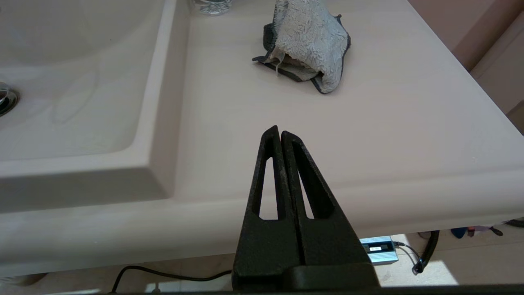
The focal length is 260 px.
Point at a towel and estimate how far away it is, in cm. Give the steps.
Pixel: (307, 41)
Edge pixels: (270, 23), (344, 57)
Span in pixels = √((344 - 270)² + (57 - 23)²) = 81 px
Physical span ≈ 9.5 cm
Distance from the camera = focal length · physical span / span in pixels = 260 · 9.5 / 81 = 30.5 cm
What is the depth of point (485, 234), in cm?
104.4
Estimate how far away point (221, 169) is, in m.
0.255
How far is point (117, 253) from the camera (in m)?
0.230
